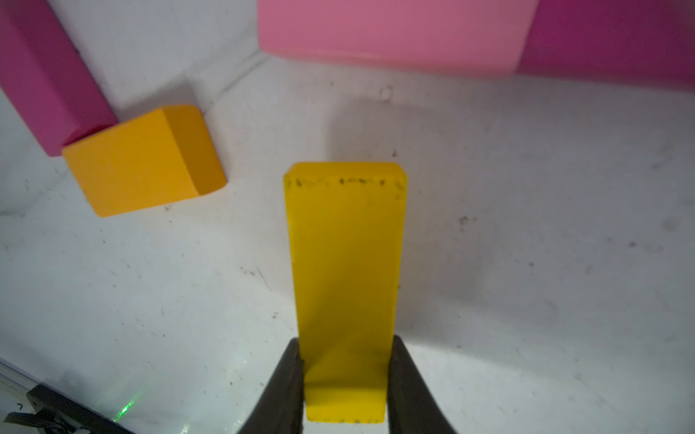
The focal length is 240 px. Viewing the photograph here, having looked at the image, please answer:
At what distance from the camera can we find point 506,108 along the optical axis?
6.4 centimetres

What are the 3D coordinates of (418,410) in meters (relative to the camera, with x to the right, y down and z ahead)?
(0.019, 0.046, 0.061)

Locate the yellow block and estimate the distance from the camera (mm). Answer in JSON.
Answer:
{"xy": [343, 263], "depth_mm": 66}

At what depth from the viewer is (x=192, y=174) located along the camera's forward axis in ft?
0.28

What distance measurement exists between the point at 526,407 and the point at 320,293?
0.321ft

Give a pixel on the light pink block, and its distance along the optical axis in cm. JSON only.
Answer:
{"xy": [391, 33], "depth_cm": 5.3}

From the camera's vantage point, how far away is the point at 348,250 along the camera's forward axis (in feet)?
0.21

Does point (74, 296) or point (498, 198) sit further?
point (74, 296)

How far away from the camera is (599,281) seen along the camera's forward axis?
0.07 metres

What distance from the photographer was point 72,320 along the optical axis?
0.18m

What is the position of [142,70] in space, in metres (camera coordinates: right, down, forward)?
(-0.074, -0.049, 0.090)

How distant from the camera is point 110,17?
86 millimetres

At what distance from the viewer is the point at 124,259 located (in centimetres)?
13.5

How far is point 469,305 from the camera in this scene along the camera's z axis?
8.8cm

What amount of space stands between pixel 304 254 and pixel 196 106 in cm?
6.8

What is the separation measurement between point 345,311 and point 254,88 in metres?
0.07

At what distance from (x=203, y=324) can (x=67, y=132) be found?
0.330ft

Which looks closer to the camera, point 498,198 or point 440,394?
point 498,198

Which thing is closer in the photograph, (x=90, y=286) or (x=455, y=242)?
(x=455, y=242)
